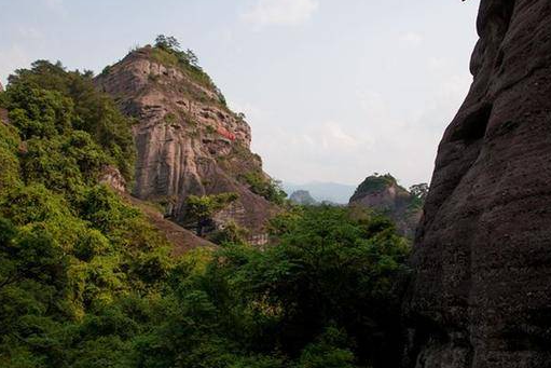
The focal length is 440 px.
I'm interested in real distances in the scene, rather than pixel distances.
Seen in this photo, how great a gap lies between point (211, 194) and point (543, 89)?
43.8m

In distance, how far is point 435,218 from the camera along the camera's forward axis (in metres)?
10.1

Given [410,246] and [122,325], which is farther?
[122,325]

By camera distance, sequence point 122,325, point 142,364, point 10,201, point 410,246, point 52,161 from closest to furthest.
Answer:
1. point 142,364
2. point 410,246
3. point 122,325
4. point 10,201
5. point 52,161

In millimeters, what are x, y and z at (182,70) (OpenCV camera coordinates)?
(-13681, -16673, 65068)

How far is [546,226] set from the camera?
6291 millimetres

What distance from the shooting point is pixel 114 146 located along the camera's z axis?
3613 cm

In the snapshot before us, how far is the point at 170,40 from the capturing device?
69841mm

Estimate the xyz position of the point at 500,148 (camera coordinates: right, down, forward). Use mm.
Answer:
(4062, -642, 8049)

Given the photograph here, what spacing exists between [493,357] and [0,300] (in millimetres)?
11173

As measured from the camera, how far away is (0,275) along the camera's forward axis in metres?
12.7

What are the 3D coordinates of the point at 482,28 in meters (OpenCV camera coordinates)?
(5.94, -4.46, 12.80)

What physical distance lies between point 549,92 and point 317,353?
658 centimetres

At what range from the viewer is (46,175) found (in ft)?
80.6

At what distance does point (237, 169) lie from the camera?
61.0 m

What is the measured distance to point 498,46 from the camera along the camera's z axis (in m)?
11.0

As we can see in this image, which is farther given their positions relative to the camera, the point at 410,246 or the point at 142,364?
the point at 410,246

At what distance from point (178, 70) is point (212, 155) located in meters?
14.6

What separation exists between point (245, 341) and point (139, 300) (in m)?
10.0

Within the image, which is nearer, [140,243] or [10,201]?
[10,201]

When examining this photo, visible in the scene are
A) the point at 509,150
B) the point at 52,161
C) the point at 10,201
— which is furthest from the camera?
the point at 52,161

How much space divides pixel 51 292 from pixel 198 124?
149 feet

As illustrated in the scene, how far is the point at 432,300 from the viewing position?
8480 mm
